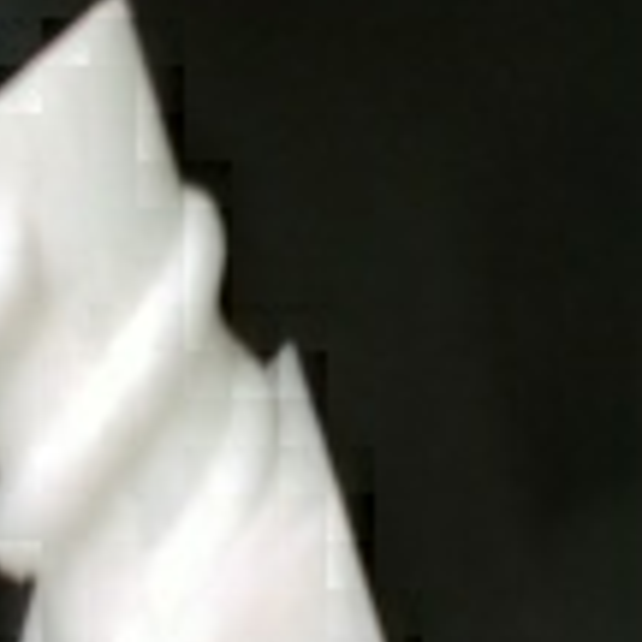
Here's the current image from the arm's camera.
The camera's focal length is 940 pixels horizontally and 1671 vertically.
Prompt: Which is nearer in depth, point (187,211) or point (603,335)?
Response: point (187,211)

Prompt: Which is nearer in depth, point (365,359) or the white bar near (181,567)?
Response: the white bar near (181,567)

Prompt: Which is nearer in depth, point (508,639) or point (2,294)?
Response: point (2,294)

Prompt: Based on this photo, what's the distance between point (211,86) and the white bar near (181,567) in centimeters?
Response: approx. 3.1 cm

